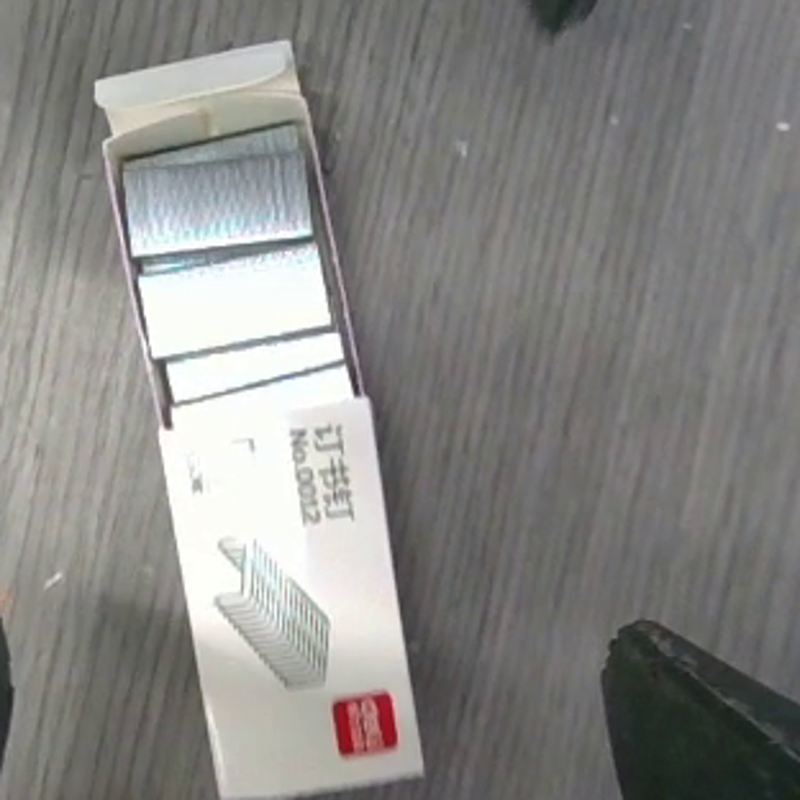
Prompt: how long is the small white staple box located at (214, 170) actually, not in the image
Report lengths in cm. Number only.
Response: 10.5

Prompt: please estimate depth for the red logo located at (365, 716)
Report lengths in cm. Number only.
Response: 15.6

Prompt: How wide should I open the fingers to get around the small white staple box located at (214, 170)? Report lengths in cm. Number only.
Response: 3.0

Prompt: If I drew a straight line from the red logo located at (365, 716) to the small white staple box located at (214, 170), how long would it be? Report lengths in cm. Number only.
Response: 8.0

